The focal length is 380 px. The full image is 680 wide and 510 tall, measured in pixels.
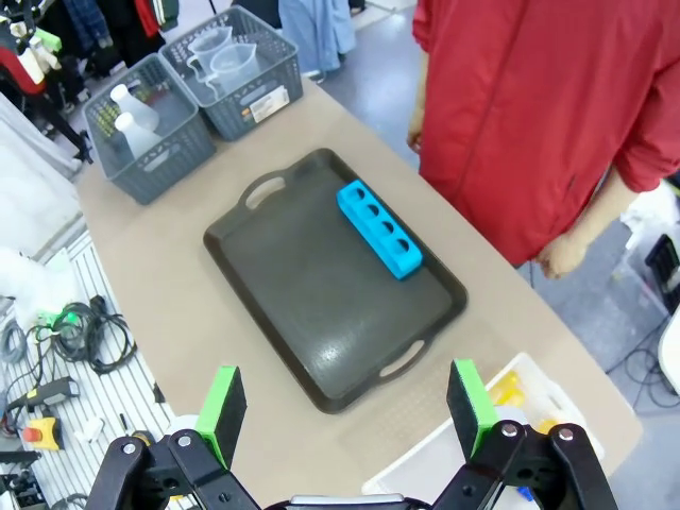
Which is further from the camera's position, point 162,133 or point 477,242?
point 162,133

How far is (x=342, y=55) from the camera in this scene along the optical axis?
1.968 meters

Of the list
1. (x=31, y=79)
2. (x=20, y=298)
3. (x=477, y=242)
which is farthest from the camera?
(x=31, y=79)

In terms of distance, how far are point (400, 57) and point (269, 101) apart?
1.657 meters

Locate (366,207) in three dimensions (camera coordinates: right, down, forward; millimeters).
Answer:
(40, -84, 606)

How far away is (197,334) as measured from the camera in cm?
62.5

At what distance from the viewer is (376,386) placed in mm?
536

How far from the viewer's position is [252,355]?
23.69 inches

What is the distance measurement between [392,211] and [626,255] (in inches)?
52.06

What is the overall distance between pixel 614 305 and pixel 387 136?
1.344 metres

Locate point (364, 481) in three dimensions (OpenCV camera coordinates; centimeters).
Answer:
(3.6, 32.9, 51.1)

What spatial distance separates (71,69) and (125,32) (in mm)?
1108

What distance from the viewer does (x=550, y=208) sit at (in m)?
0.540

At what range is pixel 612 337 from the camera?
1347 mm

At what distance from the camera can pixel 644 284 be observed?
125.4 cm

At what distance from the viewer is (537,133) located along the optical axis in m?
0.460

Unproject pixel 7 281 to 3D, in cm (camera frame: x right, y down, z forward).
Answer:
(-73.1, 4.4, 62.1)

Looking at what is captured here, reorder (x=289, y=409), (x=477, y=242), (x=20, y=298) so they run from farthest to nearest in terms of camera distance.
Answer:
1. (x=20, y=298)
2. (x=477, y=242)
3. (x=289, y=409)

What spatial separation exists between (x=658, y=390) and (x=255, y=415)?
1.690 m

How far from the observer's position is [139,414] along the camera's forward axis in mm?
713

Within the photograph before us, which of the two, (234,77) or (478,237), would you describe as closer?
(478,237)

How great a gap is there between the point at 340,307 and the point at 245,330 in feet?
0.531

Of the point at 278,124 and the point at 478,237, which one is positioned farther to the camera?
the point at 278,124
